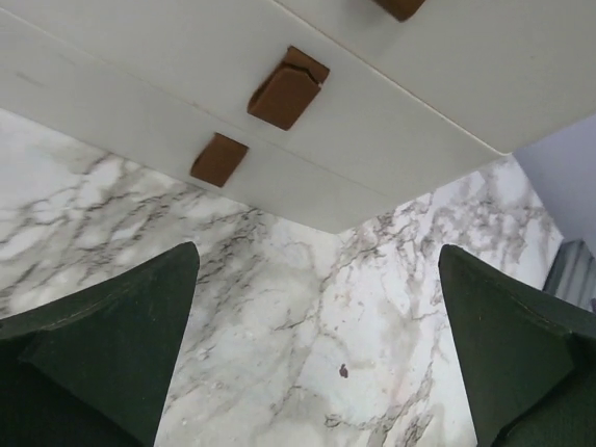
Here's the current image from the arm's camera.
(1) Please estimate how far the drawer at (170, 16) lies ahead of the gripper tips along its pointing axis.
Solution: ~0.07 m
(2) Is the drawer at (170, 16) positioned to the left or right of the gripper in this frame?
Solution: left
